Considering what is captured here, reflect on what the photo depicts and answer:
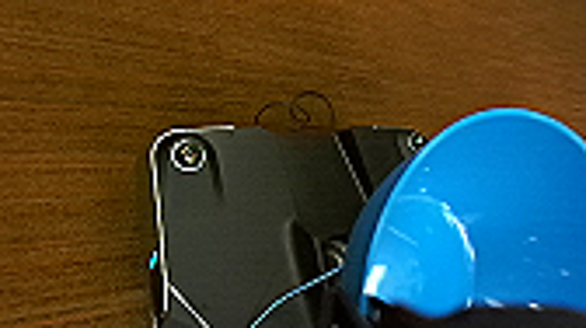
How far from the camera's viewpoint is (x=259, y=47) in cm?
94.2

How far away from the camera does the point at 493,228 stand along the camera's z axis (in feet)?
0.61

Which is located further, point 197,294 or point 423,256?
point 197,294

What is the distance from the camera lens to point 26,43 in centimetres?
75.1

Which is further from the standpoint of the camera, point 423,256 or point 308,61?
point 308,61

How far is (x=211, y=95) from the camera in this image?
872 millimetres

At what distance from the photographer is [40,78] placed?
74.1 centimetres

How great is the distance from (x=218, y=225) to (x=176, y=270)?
8.8 centimetres

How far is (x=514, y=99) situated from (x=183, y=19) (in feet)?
4.35

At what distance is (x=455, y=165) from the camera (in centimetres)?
17.0

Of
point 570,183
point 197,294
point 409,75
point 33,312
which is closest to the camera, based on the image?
point 570,183

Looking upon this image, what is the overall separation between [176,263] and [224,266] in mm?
70

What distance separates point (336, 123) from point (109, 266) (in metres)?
0.70

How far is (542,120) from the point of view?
0.15 meters

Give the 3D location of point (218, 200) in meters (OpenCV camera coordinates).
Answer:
(-0.122, 0.060, 0.517)

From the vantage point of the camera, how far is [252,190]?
546mm

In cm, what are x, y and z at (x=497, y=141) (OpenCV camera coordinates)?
(10.4, -1.2, 16.2)
